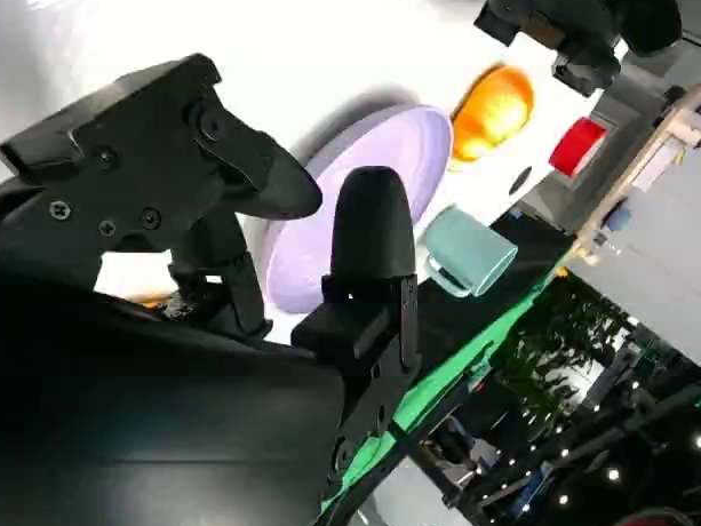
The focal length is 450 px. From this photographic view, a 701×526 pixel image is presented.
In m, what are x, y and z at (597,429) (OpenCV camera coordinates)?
(2.482, 1.677, 4.420)

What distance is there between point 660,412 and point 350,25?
5238 mm

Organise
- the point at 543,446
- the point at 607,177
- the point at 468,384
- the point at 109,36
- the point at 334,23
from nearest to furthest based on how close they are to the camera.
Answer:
the point at 109,36, the point at 334,23, the point at 468,384, the point at 607,177, the point at 543,446

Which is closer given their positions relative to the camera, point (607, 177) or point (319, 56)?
point (319, 56)

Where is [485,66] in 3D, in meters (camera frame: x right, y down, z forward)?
(0.114, -0.166, 0.378)

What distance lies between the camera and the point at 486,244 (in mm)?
516

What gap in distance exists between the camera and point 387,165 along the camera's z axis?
355 mm

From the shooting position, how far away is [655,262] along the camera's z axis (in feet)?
7.675

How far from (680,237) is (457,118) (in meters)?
2.360

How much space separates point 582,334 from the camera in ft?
13.464

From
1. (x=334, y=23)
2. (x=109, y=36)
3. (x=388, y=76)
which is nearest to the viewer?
(x=109, y=36)

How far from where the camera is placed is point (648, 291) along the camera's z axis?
8.079 ft

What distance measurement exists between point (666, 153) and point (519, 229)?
50.64 inches

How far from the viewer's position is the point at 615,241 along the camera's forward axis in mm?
2446

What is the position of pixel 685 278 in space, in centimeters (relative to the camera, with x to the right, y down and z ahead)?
(172.4, 8.0, 227.1)

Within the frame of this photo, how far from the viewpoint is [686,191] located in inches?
80.96

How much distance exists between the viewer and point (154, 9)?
0.531ft

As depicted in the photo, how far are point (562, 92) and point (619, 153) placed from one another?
1.955m

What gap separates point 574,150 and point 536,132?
17.3 centimetres

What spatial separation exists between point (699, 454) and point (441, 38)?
528.0cm

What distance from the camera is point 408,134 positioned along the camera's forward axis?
1.108 feet

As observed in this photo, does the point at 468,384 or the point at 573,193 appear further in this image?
the point at 573,193
